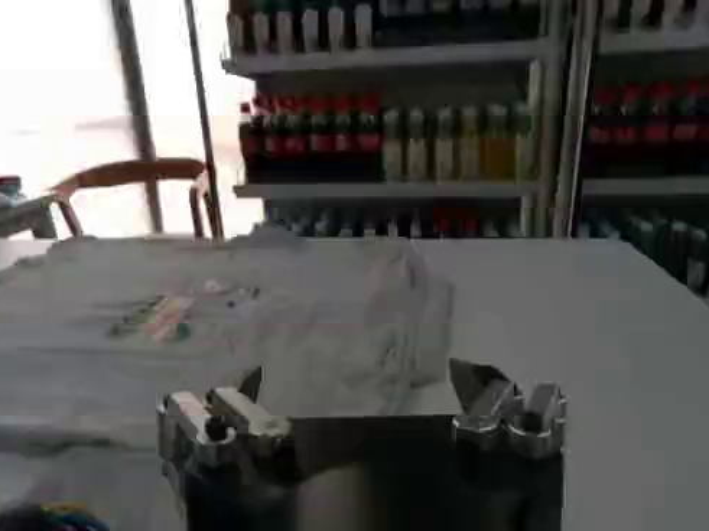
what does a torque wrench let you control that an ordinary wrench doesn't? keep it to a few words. how tightly a bolt is turned
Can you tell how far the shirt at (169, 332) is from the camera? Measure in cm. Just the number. 45.5
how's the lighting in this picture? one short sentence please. it's dim indoors, with very bright light coming through the window on the left.
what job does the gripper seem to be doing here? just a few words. handling or folding a garment
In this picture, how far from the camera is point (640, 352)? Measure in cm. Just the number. 40.1
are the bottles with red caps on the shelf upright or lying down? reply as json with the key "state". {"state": "upright"}
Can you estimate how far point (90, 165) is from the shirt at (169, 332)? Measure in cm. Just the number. 208.8
